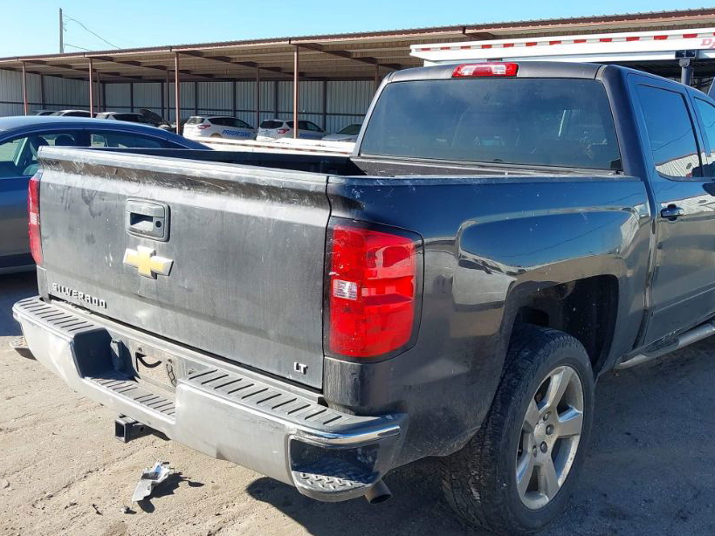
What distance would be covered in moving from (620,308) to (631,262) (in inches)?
9.1

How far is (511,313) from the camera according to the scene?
270 cm

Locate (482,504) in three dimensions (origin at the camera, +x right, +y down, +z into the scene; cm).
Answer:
(49, 93, 281)

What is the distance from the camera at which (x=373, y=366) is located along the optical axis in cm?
226

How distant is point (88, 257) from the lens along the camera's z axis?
322cm

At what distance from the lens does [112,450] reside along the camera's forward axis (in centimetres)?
377

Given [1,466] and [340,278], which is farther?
[1,466]

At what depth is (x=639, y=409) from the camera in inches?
176

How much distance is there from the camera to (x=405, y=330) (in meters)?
2.29

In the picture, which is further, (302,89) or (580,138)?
(302,89)

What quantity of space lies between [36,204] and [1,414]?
54.5 inches

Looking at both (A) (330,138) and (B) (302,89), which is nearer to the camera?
(A) (330,138)

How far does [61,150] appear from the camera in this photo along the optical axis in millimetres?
3375

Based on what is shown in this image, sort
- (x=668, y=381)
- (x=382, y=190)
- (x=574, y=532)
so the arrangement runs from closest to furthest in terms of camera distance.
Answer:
(x=382, y=190), (x=574, y=532), (x=668, y=381)

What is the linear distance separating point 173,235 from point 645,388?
3547 mm

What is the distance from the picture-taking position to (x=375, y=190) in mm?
2229

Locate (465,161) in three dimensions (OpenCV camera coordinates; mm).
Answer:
(622, -609, 4058)

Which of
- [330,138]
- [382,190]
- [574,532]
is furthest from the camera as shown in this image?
[330,138]

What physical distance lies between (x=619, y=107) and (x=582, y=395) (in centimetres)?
149

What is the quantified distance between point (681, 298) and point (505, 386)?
1.83 m

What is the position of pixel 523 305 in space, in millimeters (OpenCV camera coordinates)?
(668, 149, 2848)

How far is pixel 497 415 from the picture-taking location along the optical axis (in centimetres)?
273

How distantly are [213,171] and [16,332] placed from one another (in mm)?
3913
